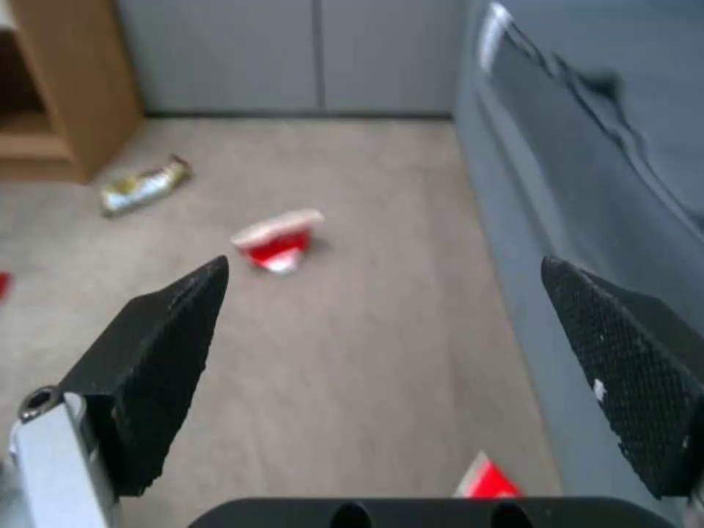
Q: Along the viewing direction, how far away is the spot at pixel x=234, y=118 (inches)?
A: 42.7 inches
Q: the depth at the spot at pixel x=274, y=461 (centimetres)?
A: 45.0 centimetres
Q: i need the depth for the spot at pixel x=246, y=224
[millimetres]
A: 765 millimetres
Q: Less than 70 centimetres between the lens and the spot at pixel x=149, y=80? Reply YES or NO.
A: NO
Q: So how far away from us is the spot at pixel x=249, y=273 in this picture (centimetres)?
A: 67.1 centimetres
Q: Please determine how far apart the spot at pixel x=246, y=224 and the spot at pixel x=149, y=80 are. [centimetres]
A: 58.2 centimetres
